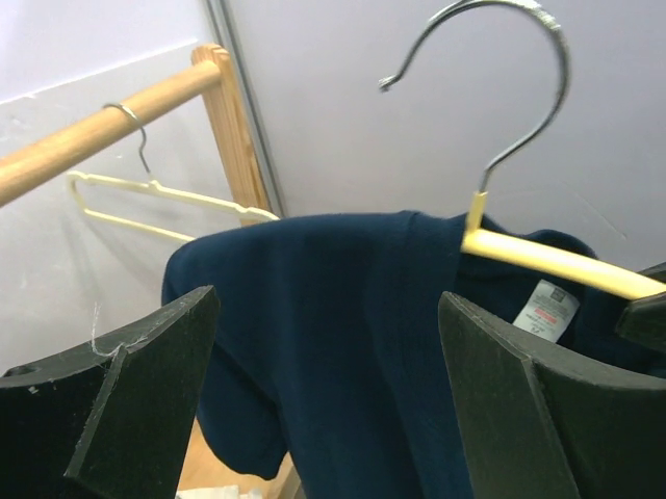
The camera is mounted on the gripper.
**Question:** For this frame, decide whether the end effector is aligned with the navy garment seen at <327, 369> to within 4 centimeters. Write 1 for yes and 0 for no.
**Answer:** 0

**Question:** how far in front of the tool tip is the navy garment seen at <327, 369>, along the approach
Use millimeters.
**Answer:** ~8 millimeters

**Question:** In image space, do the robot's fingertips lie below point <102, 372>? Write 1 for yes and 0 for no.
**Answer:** 0

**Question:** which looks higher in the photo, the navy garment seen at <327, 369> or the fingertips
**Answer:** the fingertips

